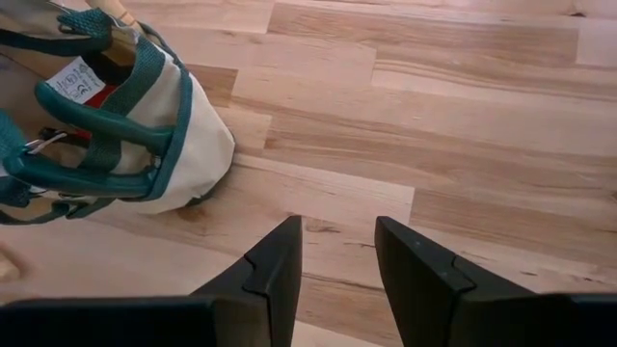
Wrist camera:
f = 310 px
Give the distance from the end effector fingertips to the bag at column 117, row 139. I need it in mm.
Approx. 145 mm.

